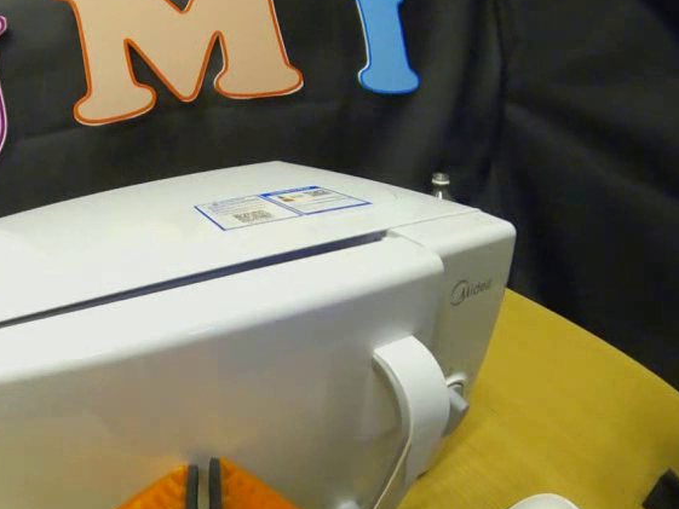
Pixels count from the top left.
Say how far the spot at pixel 21,484 is from the spot at pixel 358,438.
A) 14 cm B) 10 cm
Answer: A) 14 cm
Let me know the depth of the spot at pixel 34,24.
A) 15 cm B) 3 cm C) 33 cm D) 7 cm
Answer: C) 33 cm
The spot at pixel 21,484 is how far from the camera?
A) 4 cm B) 8 cm
Answer: B) 8 cm
